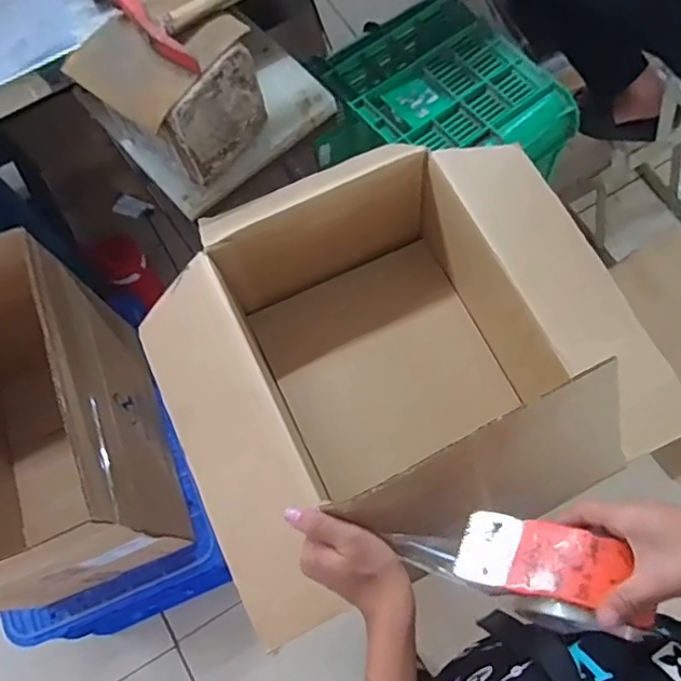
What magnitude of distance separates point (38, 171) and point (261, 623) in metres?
1.26

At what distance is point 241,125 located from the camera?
886mm

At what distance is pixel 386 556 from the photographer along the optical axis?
19.07 inches

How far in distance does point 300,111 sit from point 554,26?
0.61m

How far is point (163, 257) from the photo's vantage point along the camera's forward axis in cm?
166.9

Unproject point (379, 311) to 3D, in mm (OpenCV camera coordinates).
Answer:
(69, -41, 991)

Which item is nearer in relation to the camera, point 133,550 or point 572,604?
point 572,604

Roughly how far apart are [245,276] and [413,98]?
0.46 meters

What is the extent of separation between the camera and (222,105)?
0.83 meters

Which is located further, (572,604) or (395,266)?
(395,266)

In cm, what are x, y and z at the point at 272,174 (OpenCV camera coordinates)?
(-12.3, -31.4, 122.7)

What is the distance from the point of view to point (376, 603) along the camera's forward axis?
0.47 metres

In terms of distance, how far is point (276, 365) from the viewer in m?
0.97

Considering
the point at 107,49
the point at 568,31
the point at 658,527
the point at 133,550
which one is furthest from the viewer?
the point at 568,31

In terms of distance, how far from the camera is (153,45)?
77.7 cm

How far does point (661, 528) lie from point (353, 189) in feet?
1.89

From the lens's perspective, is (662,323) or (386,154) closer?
(386,154)

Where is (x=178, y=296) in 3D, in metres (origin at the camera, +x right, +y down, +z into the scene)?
(-0.192, -0.048, 0.764)

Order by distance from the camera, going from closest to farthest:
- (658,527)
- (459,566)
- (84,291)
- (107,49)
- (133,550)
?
(658,527) → (459,566) → (107,49) → (133,550) → (84,291)

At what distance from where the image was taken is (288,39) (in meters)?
1.54

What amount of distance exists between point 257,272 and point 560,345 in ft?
1.37

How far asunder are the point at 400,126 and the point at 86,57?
0.47 m

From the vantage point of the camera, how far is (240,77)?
2.704ft
